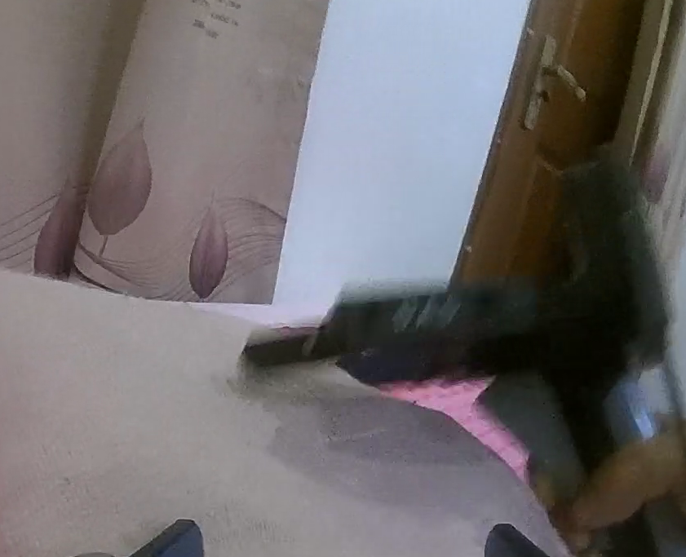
the spot at (405, 214) distance from lens (inches) ... 31.2
nearest pick (the spot at (100, 251), the spot at (351, 106)) ... spot at (100, 251)
depth at the spot at (223, 135) (inches) ... 20.7
the spot at (369, 180) z distance from camera (inches) ... 28.5
